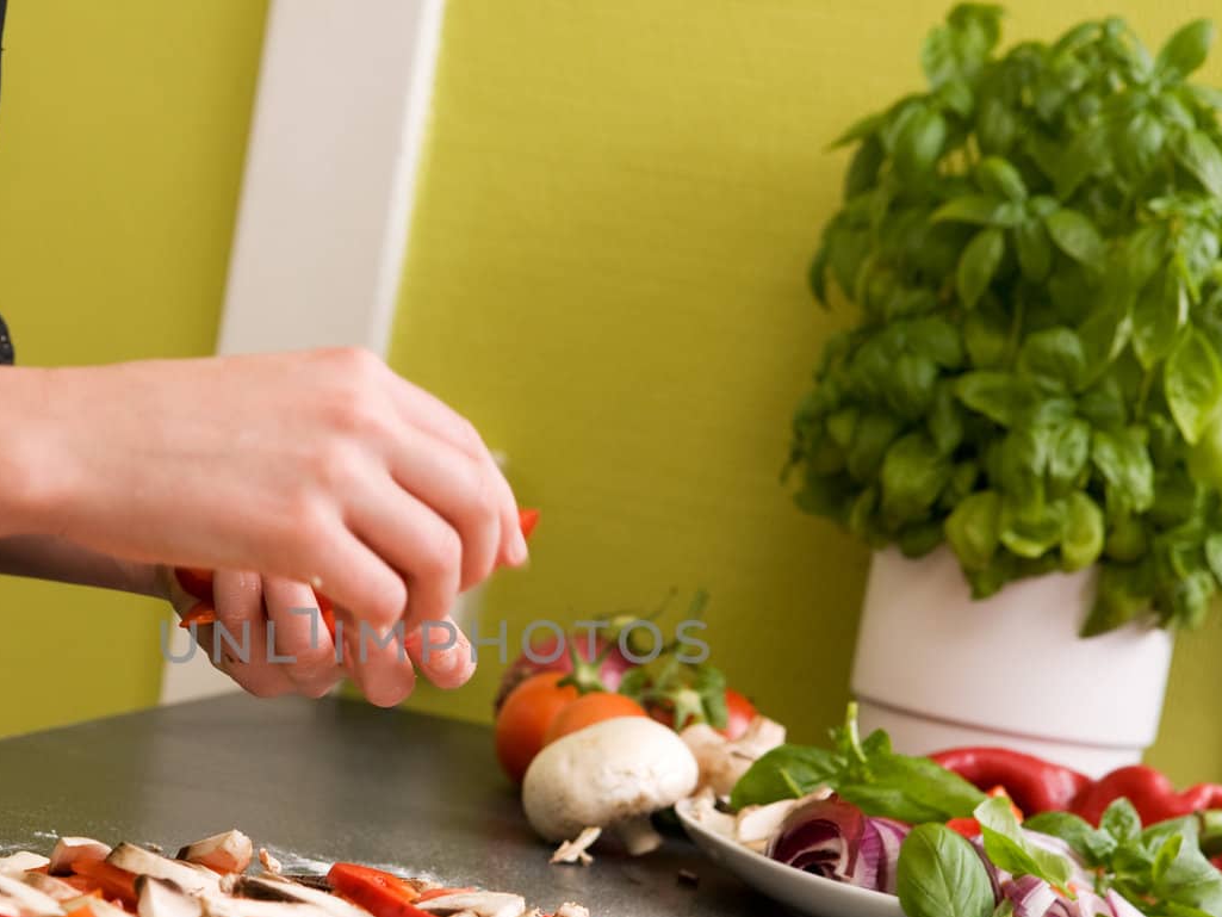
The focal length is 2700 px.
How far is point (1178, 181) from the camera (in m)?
1.219
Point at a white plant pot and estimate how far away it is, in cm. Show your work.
Position in the image: (1003, 667)
Opposite edges: (862, 632), (1164, 705)
Size in the image = √((1164 − 862)² + (705 − 632)²) = 311 px
Physical size ≈ 14.9 cm
Depth = focal length × physical size / size in the image = 2700 × 14.9 / 311 = 129.4 cm
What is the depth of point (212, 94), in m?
1.535
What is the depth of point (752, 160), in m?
1.456
